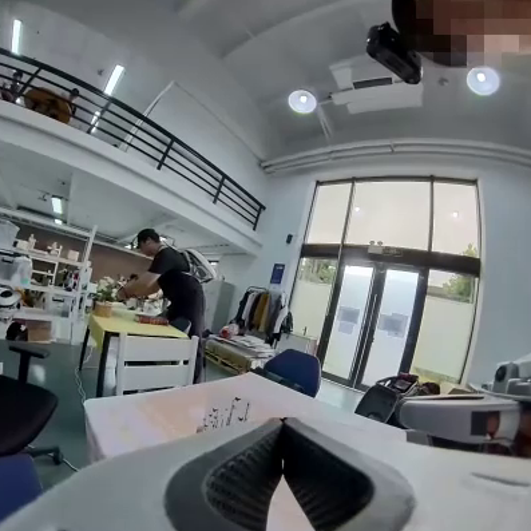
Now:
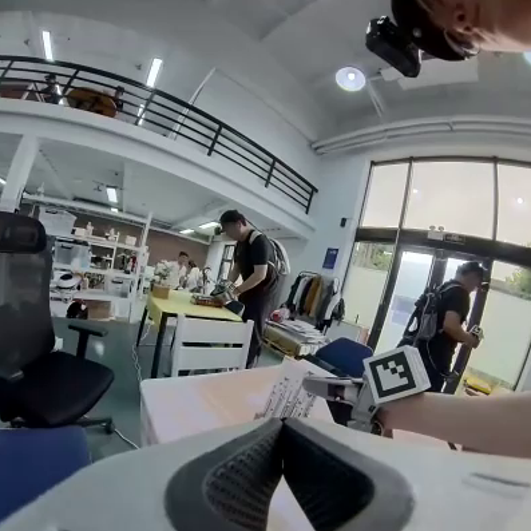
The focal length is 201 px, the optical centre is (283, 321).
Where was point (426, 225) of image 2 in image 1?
[366, 240]
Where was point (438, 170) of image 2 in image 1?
[378, 189]
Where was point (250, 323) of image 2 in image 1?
[195, 339]
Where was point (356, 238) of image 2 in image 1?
[301, 254]
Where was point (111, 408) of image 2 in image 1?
[57, 437]
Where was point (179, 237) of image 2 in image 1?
[124, 252]
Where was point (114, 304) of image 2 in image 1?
[55, 324]
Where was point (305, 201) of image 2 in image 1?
[253, 218]
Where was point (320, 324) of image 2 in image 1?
[269, 338]
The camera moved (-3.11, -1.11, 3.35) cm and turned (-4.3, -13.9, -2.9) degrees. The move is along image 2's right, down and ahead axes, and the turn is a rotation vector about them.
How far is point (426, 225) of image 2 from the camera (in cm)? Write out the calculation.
Same point in image 1: (366, 240)
Lens distortion: too large to triangulate
Depth ≈ 309.4 cm
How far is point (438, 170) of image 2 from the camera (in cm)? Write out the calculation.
Same point in image 1: (378, 189)
Lens distortion: too large to triangulate
Depth ≈ 286.0 cm
